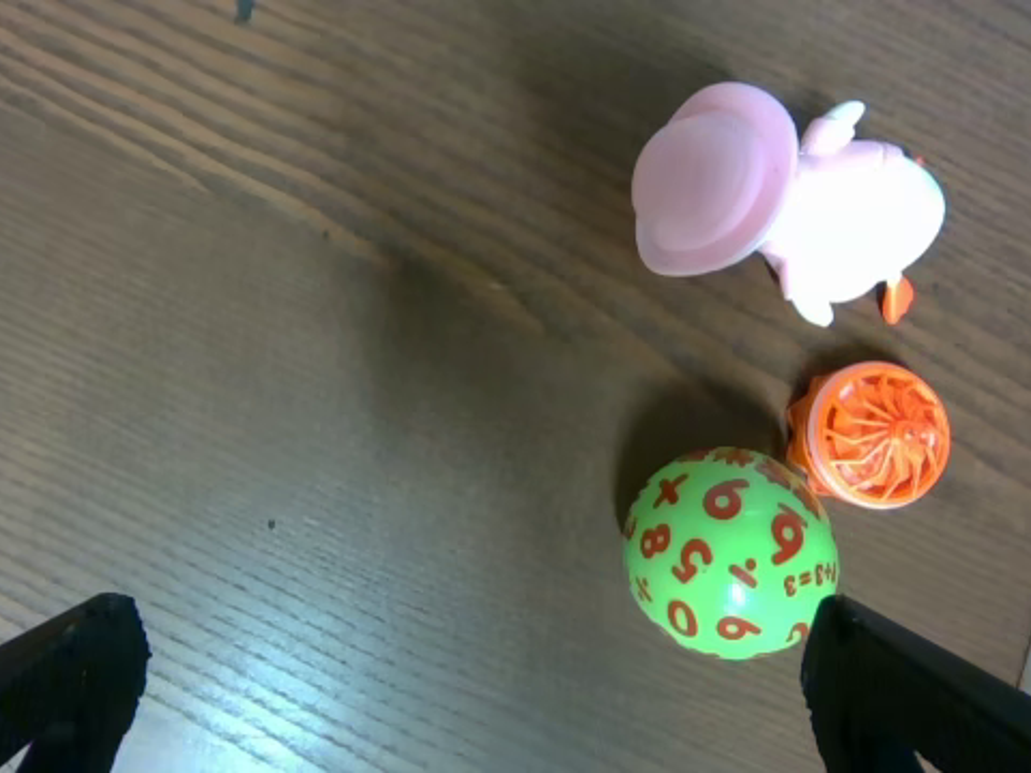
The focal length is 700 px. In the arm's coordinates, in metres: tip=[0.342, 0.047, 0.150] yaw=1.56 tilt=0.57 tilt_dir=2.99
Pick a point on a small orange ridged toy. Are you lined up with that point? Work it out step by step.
Small orange ridged toy: pixel (870, 419)
Going straight down, the gripper lands at: (418, 527)
Error right in the picture ≈ 0.158 m
Error up in the picture ≈ 0.040 m
Picture right, in the arm's axes = (cos(yaw), sin(yaw)) = (cos(1.56), sin(1.56)) = (0.011, 1.000)
Picture up, in the arm's axes = (-sin(yaw), cos(yaw)) = (-1.000, 0.011)
Move = error right × picture right + error up × picture up = 0.158 × (0.011, 1.000) + 0.040 × (-1.000, 0.011) = (-0.038, 0.158) m
New position = tip + move = (0.342, 0.047) + (-0.038, 0.158) = (0.304, 0.205) m
Distance to move = √((-0.038)² + 0.158²) = 0.163 m
Lined up (within 0.02 m)? 0.163 ≥ 0.02, so no
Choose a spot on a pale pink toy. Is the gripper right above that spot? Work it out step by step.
Pale pink toy: pixel (828, 202)
Going straight down, the gripper lands at: (418, 527)
Error right in the picture ≈ 0.136 m
Error up in the picture ≈ 0.112 m
Picture right, in the arm's axes = (cos(yaw), sin(yaw)) = (cos(1.56), sin(1.56)) = (0.011, 1.000)
Picture up, in the arm's axes = (-sin(yaw), cos(yaw)) = (-1.000, 0.011)
Move = error right × picture right + error up × picture up = 0.136 × (0.011, 1.000) + 0.112 × (-1.000, 0.011) = (-0.111, 0.137) m
New position = tip + move = (0.342, 0.047) + (-0.111, 0.137) = (0.231, 0.184) m
Distance to move = √((-0.111)² + 0.137²) = 0.176 m
Lined up (within 0.02 m)? 0.176 ≥ 0.02, so no
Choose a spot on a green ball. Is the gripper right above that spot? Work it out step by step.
Green ball: pixel (731, 555)
Going straight down, the gripper lands at: (418, 527)
Error right in the picture ≈ 0.087 m
Error up in the picture ≈ -0.002 m
Picture right, in the arm's axes = (cos(yaw), sin(yaw)) = (cos(1.56), sin(1.56)) = (0.011, 1.000)
Picture up, in the arm's axes = (-sin(yaw), cos(yaw)) = (-1.000, 0.011)
Move = error right × picture right + error up × picture up = 0.087 × (0.011, 1.000) + (-0.002) × (-1.000, 0.011) = (0.003, 0.087) m
New position = tip + move = (0.342, 0.047) + (0.003, 0.087) = (0.345, 0.134) m
Distance to move = √(0.003² + 0.087²) = 0.087 m
Lined up (within 0.02 m)? 0.087 ≥ 0.02, so no
